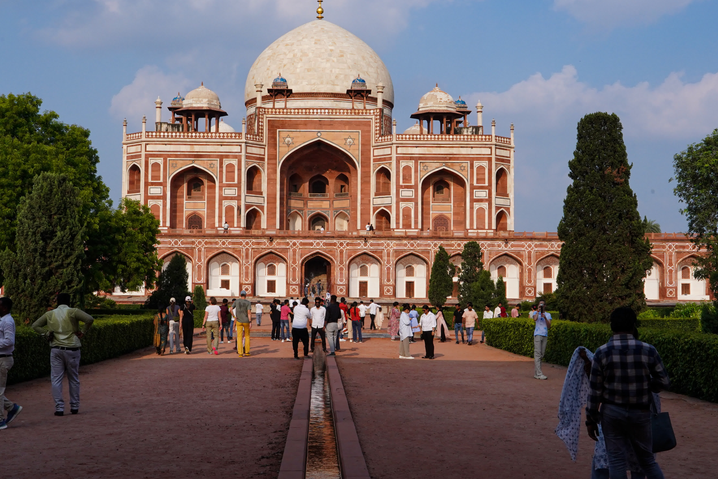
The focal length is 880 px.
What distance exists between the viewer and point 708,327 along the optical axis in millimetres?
17194

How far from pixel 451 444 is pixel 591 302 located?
10.2 metres

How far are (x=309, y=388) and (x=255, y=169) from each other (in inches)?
1539

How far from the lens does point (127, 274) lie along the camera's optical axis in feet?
97.6

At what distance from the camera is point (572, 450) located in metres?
5.90

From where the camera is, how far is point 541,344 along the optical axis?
14471mm

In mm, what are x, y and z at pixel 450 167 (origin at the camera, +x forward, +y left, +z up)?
(49333, -5116, 4062)

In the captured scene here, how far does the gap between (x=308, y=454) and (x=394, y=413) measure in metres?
2.03

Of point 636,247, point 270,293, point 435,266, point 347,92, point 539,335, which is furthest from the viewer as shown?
point 347,92

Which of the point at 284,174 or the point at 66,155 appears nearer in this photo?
the point at 66,155

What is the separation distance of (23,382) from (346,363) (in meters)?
6.22

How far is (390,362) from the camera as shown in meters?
17.6

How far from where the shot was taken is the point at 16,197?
2400 centimetres

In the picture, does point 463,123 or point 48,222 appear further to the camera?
point 463,123

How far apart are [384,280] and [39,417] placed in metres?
35.7

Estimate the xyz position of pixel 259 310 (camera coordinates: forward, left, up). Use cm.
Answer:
(3249, 369, -261)

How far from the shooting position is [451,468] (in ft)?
22.4

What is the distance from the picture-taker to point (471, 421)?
9.34 meters

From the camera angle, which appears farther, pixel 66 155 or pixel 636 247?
pixel 66 155

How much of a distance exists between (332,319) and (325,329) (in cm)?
61

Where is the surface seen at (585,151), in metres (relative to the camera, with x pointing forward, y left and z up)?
(18.01, -4.63, 1.80)

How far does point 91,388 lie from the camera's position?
40.0 feet

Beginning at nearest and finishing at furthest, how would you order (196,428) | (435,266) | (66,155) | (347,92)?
1. (196,428)
2. (66,155)
3. (435,266)
4. (347,92)
